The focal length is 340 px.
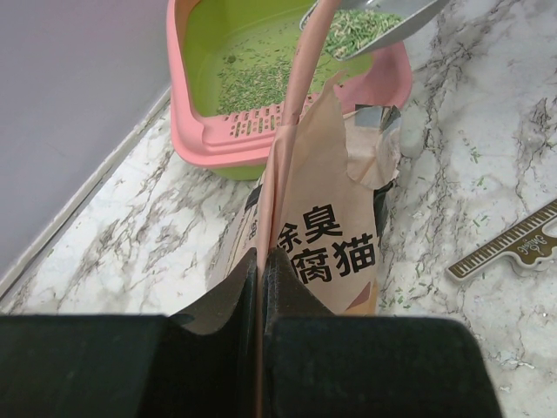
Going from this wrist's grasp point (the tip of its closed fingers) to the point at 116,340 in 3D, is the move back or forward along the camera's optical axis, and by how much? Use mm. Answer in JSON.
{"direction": "back", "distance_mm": 117}

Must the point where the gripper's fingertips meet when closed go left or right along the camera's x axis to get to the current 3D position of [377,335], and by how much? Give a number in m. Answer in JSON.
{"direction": "right", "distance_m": 0.016}

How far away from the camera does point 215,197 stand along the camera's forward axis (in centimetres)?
45.2

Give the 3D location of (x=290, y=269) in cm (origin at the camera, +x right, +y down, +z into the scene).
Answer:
(0.3, 1.9, 11.5)

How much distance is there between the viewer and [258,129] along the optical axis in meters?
0.357

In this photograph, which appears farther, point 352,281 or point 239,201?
point 239,201

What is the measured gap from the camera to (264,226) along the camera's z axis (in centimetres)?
13.3

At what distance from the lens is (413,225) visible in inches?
14.39

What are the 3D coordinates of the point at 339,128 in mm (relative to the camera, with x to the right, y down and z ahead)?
(32, -47, 187)

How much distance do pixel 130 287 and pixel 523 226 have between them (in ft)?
1.448

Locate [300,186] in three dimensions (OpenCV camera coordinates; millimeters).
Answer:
(11, -15, 194)

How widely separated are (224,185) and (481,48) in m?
0.388

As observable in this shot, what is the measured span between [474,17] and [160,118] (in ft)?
1.615

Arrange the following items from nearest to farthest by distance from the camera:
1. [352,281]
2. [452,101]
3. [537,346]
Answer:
[352,281]
[537,346]
[452,101]

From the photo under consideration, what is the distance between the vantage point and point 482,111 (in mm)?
406

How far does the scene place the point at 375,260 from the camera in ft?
0.752

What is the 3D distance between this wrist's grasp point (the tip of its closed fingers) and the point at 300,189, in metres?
0.059

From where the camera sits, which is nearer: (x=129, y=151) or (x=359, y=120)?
(x=359, y=120)

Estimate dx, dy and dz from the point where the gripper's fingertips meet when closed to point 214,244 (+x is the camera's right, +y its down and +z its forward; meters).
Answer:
(-0.075, 0.019, 0.270)

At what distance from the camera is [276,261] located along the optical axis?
0.121m

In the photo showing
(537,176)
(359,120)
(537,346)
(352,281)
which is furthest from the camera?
(537,176)

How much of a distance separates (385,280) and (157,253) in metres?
0.280

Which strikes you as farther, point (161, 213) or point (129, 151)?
point (129, 151)

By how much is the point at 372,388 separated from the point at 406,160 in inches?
16.00

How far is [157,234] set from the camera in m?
0.450

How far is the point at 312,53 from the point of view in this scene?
125 mm

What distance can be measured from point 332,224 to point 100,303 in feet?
1.156
